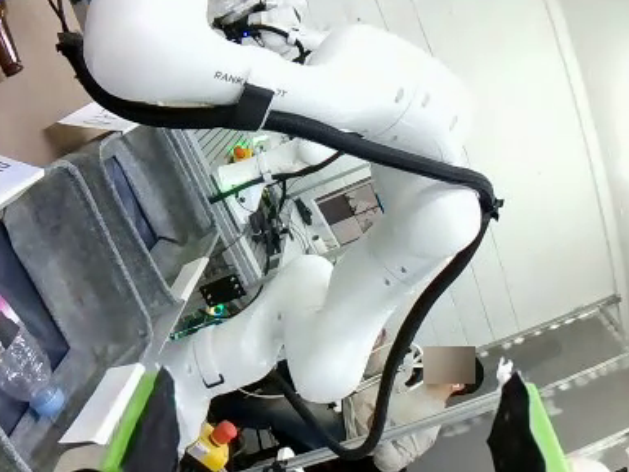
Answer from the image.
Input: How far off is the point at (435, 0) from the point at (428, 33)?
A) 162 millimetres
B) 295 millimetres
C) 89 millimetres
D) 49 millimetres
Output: A) 162 millimetres
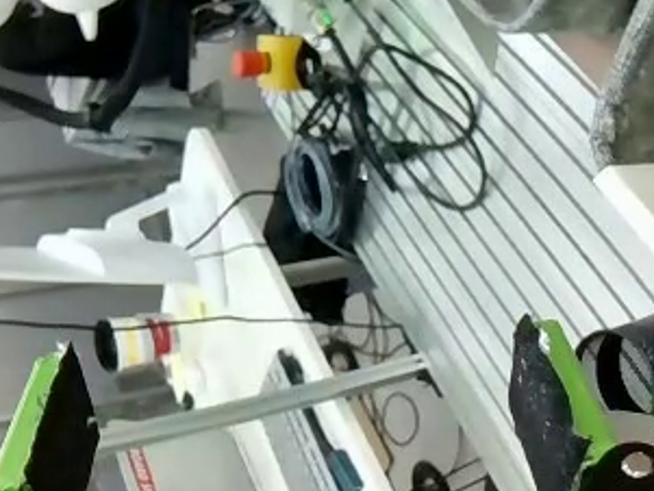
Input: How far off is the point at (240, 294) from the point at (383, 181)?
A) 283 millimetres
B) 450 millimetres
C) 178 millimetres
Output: A) 283 millimetres
